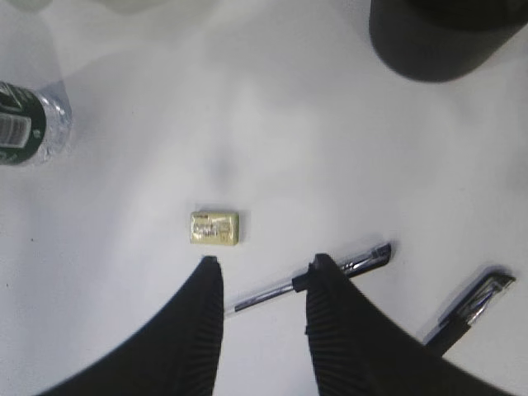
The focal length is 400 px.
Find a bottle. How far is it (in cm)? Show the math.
Pixel: (25, 124)
Edges: (35, 91), (35, 163)
Apparent span = 163 − 91 = 72 px
Actual span ≈ 4.9 cm
Distance = focal length × actual span / apparent span = 400 × 4.9 / 72 = 27.2 cm
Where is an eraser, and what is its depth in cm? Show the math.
Pixel: (214, 228)
Edges: (214, 210), (214, 244)
Apparent span = 244 − 210 = 34 px
Actual span ≈ 2.4 cm
Distance = focal length × actual span / apparent span = 400 × 2.4 / 34 = 28.2 cm
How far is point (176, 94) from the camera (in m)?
0.29
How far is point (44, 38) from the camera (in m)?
0.32
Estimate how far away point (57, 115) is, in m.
0.30
